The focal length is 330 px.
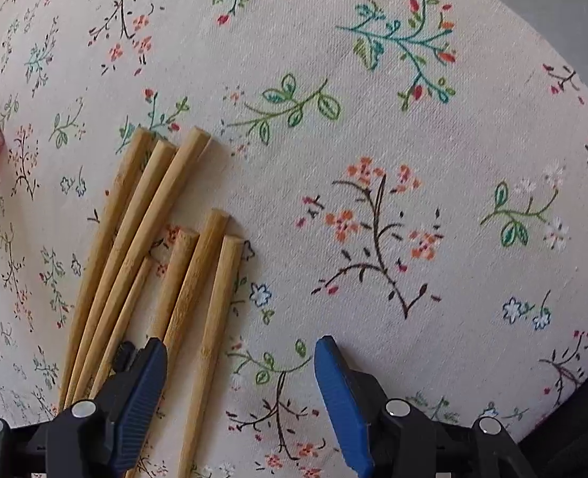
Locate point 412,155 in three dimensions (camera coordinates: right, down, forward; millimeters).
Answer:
(41, -28, 104)

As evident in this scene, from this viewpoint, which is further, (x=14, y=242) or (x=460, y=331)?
(x=14, y=242)

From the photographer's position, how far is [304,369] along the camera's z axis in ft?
0.409

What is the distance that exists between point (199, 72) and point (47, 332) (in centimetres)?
19.7

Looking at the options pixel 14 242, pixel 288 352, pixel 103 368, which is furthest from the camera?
pixel 14 242

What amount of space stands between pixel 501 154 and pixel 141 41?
159 millimetres

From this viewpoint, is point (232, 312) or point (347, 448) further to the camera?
point (232, 312)

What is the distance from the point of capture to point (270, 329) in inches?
4.98

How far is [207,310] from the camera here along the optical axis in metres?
0.133

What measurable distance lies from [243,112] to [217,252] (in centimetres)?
5.6

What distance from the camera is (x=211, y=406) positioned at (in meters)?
0.141

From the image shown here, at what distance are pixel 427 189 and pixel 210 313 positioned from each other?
0.314 feet

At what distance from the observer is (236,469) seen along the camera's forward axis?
142mm

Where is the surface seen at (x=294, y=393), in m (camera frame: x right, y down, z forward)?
(0.002, 0.064, 0.127)

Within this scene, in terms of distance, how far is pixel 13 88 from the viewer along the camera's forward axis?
159mm

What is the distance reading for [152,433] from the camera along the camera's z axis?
0.516 ft

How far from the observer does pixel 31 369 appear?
0.192 m

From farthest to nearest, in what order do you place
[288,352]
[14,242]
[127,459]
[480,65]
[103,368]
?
1. [14,242]
2. [103,368]
3. [288,352]
4. [480,65]
5. [127,459]

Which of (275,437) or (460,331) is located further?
(275,437)

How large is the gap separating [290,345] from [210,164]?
0.256 ft

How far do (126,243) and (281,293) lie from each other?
0.074m

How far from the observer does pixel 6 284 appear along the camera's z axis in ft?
0.612

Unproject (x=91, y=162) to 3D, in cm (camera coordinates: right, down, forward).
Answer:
(-10.1, -4.1, 14.1)
